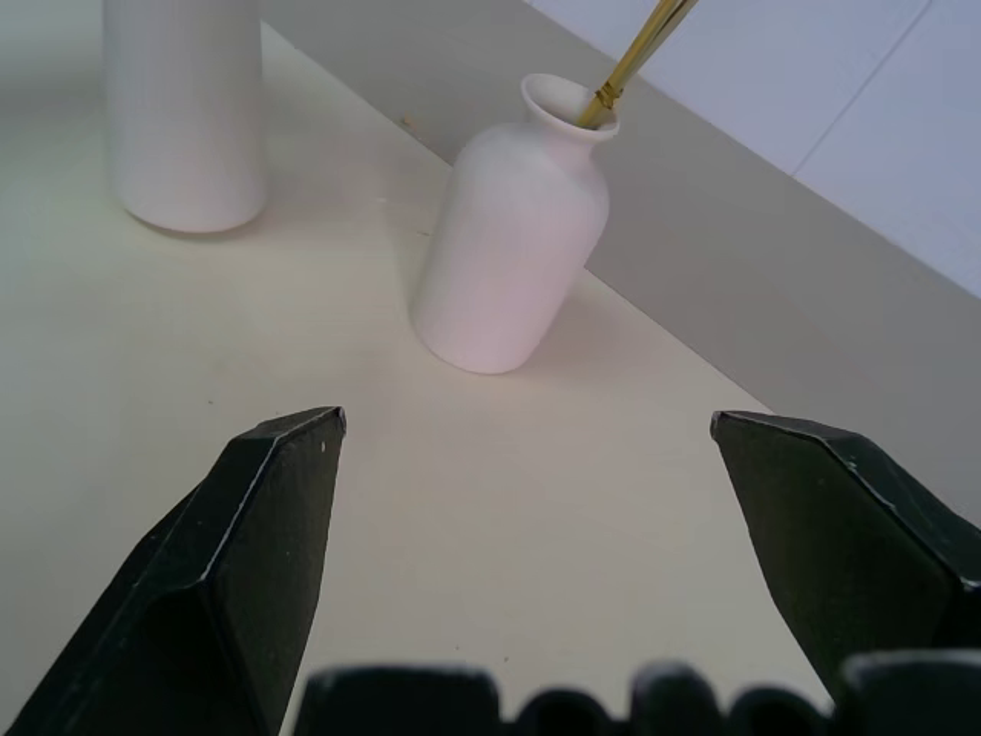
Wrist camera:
Question: what length is the bottle vase
(in millimeters) A rough figure will do. Reply in plain English.
Answer: Roughly 147 millimetres.

Question: Do you know how wide the bottle vase is? (in millimeters) A rough figure will do. Reply in plain English.
Answer: It's about 72 millimetres across.

